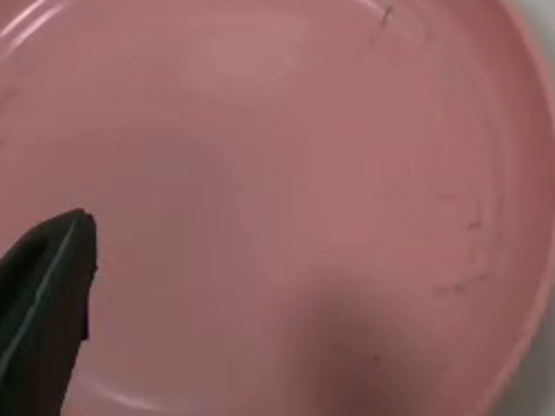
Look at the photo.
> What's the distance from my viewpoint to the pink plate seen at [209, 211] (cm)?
Roughly 19.9 cm.
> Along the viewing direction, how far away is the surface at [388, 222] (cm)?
The depth is 18.9 cm.
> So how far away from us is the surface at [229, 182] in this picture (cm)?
I'd estimate 20.1 cm.
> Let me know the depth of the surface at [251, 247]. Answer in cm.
Around 19.3 cm.
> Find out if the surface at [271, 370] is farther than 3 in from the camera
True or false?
true
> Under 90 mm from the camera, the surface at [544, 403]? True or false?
false
